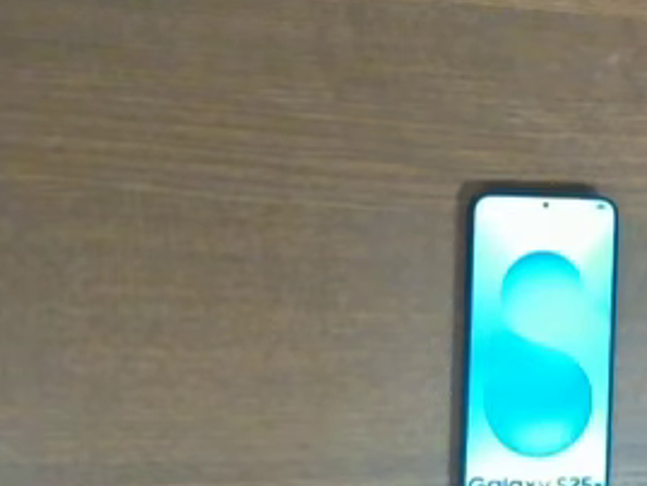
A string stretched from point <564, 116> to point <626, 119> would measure 3.4 centimeters.
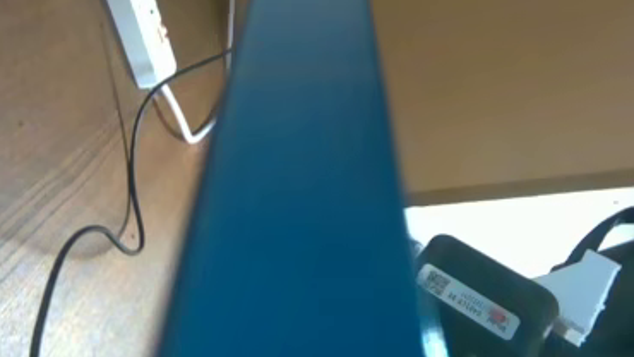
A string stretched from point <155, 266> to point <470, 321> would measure 43.6 centimeters.
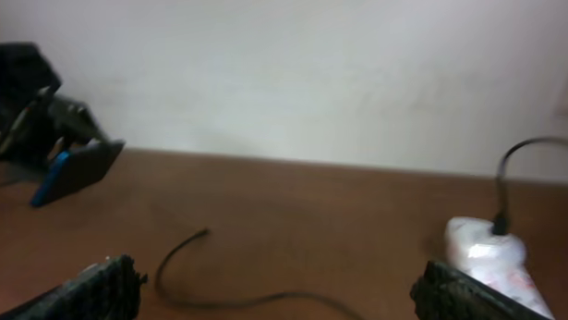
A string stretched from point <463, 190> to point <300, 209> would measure 30.5 centimeters.
